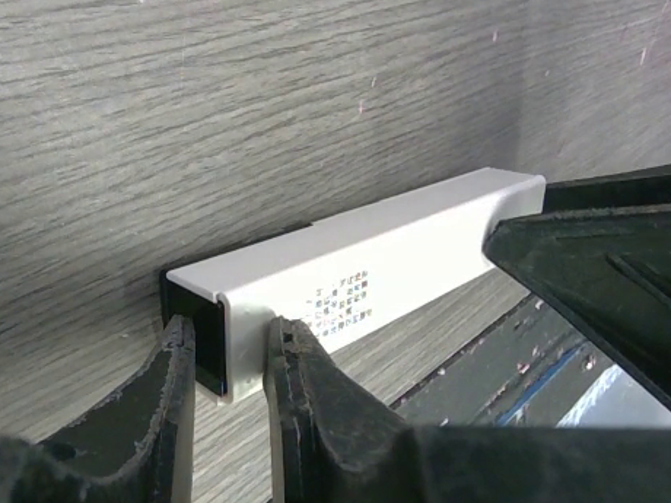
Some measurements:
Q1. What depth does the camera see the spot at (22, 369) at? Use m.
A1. approx. 0.13 m

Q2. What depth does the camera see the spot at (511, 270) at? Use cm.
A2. approx. 22 cm

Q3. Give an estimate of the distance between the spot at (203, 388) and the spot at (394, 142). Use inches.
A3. approx. 4 in

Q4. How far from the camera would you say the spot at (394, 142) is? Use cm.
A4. approx. 21 cm

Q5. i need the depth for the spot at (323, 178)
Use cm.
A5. approx. 19 cm

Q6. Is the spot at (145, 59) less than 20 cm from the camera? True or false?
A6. true

